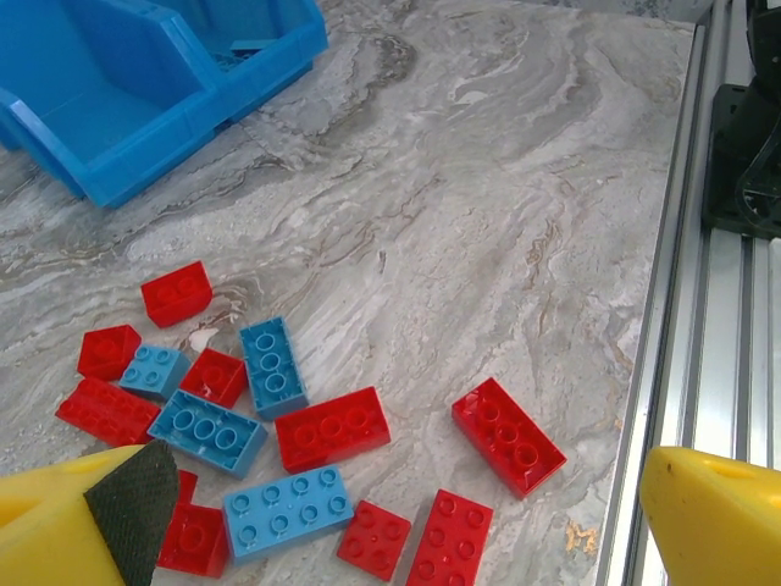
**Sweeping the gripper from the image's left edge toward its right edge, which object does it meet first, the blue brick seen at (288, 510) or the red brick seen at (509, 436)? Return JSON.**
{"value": "the blue brick"}

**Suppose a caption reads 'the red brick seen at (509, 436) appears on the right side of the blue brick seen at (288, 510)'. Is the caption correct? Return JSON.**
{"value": "yes"}

